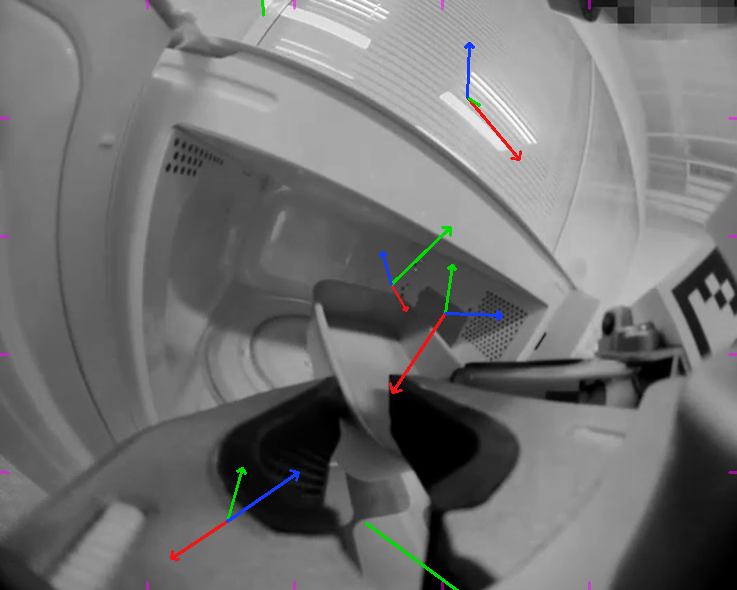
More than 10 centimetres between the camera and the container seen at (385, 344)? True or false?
true

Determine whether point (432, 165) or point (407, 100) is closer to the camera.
Pretty sure it's point (432, 165).

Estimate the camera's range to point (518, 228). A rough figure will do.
That's 11 centimetres.

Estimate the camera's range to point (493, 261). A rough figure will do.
Close to 12 centimetres.

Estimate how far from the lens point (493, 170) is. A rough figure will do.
48 centimetres.

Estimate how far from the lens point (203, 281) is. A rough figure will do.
Somewhere near 19 centimetres.

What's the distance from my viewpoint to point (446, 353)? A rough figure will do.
Close to 17 centimetres.

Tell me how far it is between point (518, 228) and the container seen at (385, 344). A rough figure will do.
Looks like 14 centimetres.

